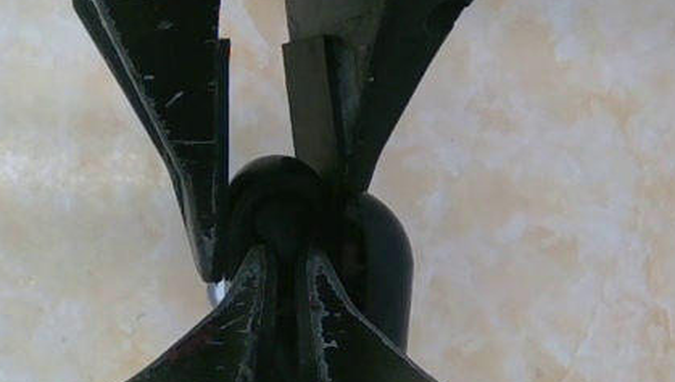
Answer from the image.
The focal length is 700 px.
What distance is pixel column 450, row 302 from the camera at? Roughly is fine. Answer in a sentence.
Along the camera's viewing axis, pixel column 450, row 302 is 46cm out.
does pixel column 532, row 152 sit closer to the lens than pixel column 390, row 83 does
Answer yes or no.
no
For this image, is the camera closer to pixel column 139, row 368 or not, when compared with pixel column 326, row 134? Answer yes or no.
no
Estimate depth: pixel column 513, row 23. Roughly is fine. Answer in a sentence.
The image puts pixel column 513, row 23 at a depth of 47cm.
